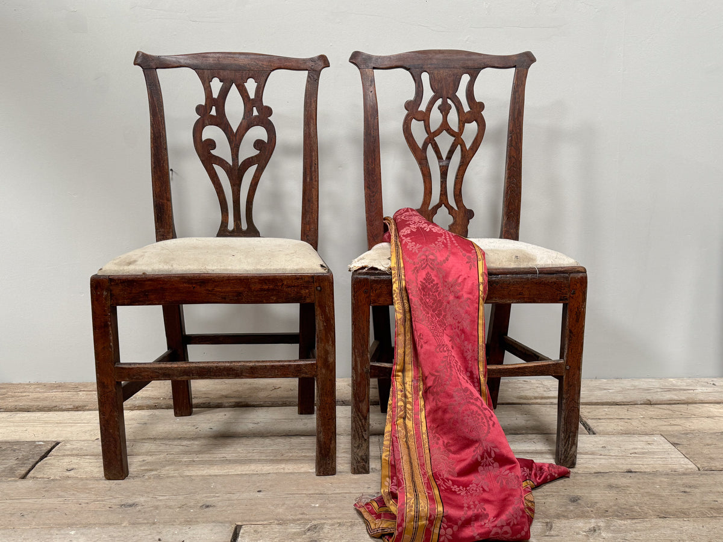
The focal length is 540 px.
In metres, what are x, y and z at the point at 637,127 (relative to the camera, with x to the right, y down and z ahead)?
(0.91, -0.47, 1.77)

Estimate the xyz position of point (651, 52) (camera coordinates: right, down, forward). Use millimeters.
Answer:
(931, -703, 1727)

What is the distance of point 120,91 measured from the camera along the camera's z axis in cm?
171

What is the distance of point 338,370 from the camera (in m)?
1.89

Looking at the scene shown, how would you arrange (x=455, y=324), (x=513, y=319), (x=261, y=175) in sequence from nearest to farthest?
(x=455, y=324), (x=261, y=175), (x=513, y=319)

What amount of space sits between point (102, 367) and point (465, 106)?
4.07 ft

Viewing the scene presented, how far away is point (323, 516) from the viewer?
108cm

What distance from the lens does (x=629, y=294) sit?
6.13ft

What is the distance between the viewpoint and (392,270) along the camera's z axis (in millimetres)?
1177

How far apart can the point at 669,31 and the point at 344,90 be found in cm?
105

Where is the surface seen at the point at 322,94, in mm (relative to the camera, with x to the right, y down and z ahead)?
(-127, -568, 1735)

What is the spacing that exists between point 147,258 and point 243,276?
0.70ft

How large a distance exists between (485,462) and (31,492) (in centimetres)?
97

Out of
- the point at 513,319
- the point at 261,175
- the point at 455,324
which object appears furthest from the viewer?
the point at 513,319

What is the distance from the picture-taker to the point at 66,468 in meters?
1.27

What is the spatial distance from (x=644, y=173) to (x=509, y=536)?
1.33m

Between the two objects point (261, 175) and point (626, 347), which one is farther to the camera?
point (626, 347)

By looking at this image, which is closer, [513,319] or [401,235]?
[401,235]

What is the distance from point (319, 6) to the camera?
169 centimetres

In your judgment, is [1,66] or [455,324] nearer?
[455,324]

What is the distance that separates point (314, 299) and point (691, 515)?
34.5 inches

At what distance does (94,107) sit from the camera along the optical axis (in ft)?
5.62

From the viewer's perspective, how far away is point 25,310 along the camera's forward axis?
71.6 inches
